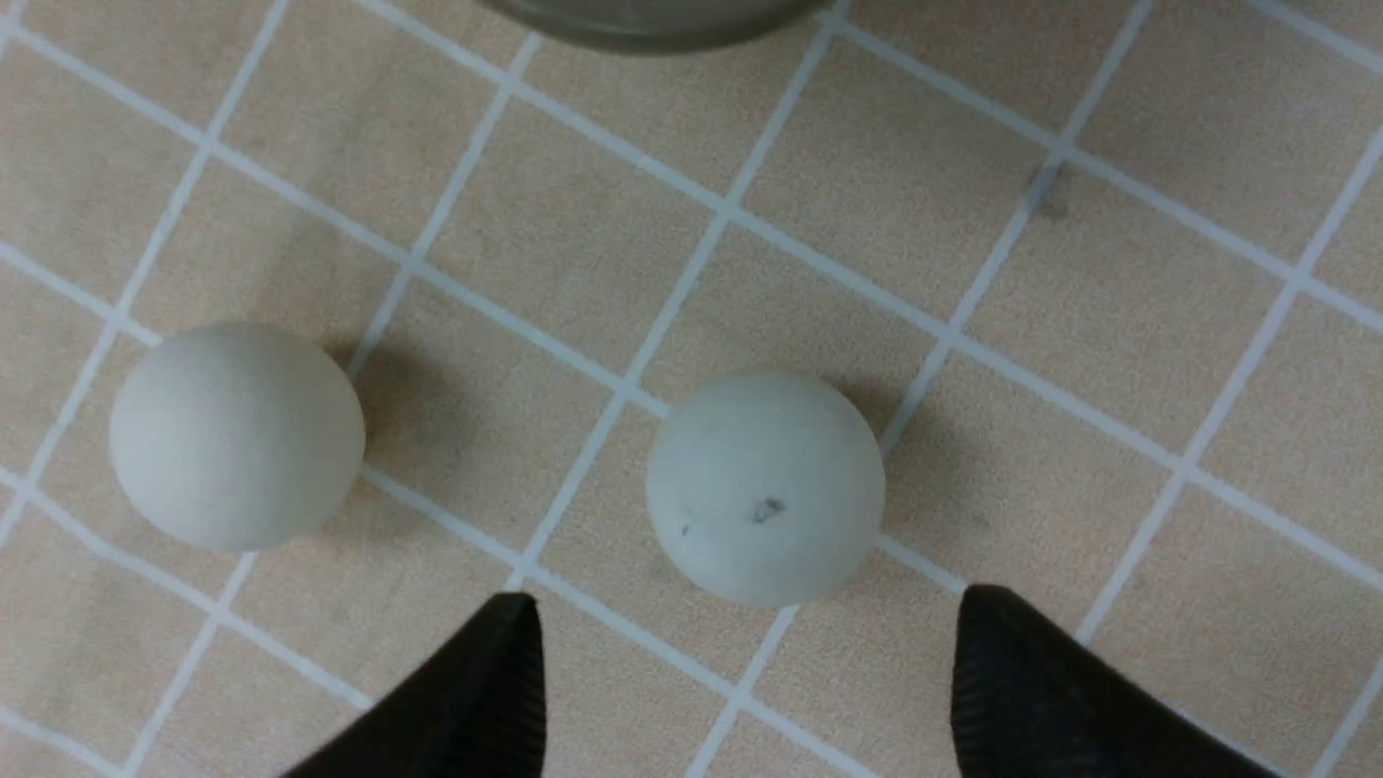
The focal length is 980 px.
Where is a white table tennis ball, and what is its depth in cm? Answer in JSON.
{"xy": [238, 423], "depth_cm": 15.7}
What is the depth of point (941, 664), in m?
0.182
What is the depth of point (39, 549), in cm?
19.7
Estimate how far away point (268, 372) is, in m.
0.161
